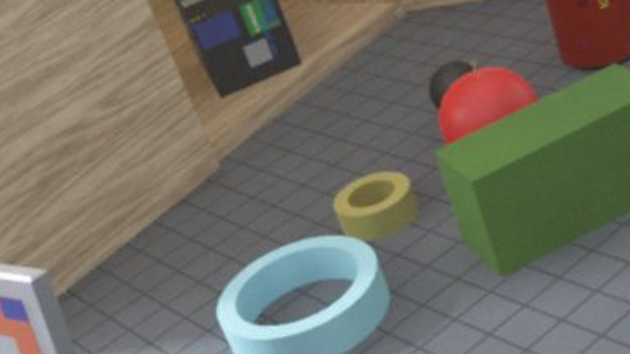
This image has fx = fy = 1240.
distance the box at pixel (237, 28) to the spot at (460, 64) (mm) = 216
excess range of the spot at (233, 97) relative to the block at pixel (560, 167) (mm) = 334
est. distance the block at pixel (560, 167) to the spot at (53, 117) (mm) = 347
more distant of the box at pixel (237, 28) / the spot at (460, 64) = box at pixel (237, 28)
